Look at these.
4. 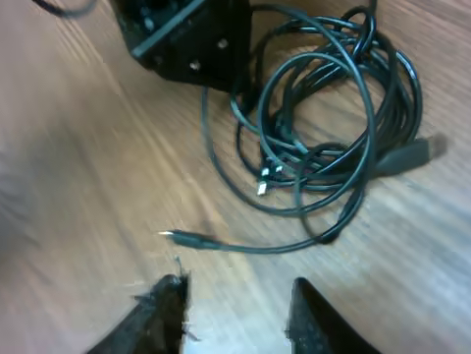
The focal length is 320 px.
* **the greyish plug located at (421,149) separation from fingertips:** 149 mm
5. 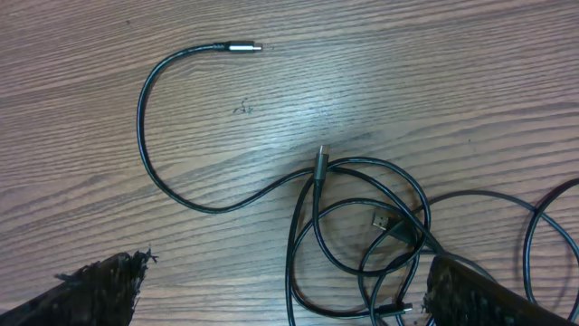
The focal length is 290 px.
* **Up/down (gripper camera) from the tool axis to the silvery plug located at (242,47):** Up
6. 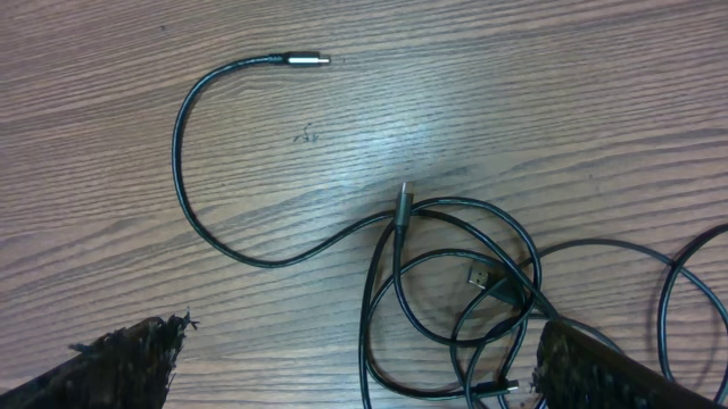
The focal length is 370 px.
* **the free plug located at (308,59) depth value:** 264 mm
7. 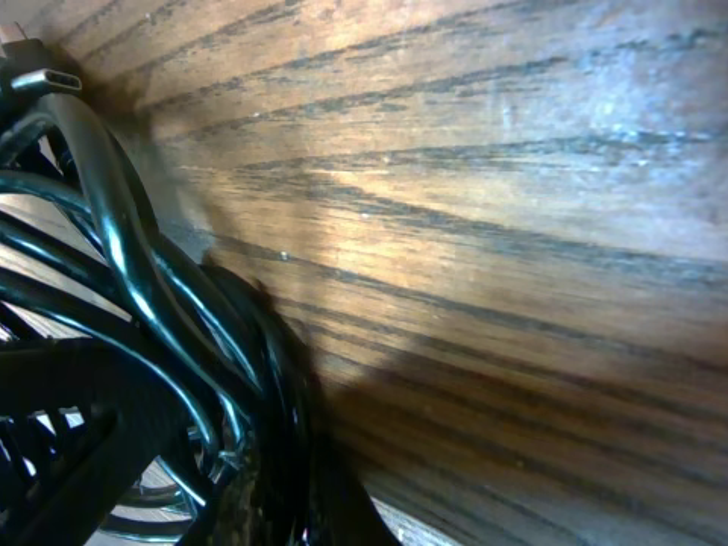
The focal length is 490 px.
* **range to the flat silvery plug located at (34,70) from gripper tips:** 92 mm
